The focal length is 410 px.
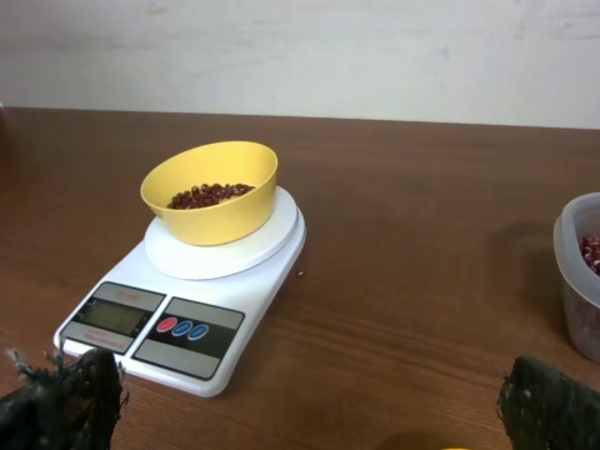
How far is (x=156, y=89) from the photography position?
0.75 metres

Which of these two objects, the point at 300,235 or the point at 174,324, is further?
the point at 300,235

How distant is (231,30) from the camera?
628mm

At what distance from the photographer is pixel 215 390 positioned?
268mm

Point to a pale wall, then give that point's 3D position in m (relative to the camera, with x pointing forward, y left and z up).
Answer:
[358, 51], at (0.573, -0.083, 0.246)

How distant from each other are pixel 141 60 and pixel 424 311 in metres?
0.67

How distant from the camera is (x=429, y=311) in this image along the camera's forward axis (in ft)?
1.01

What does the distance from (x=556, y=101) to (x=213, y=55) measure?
51.3cm

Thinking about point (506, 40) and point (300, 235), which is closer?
point (300, 235)

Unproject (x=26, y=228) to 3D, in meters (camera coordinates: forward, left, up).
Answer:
(0.493, 0.324, -0.004)

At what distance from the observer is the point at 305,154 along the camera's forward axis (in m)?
0.55

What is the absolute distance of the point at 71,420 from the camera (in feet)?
0.26

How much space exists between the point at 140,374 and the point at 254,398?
0.08 metres

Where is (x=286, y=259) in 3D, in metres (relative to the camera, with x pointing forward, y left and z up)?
(0.348, 0.011, -0.029)

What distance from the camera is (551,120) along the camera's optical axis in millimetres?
524

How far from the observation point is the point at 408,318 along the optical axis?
12.07 inches

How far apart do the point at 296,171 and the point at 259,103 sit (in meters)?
0.23

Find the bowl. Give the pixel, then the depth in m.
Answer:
[214,216], 0.313 m

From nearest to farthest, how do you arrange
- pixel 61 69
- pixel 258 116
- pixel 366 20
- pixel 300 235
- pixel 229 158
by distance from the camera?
pixel 300 235 < pixel 229 158 < pixel 366 20 < pixel 258 116 < pixel 61 69
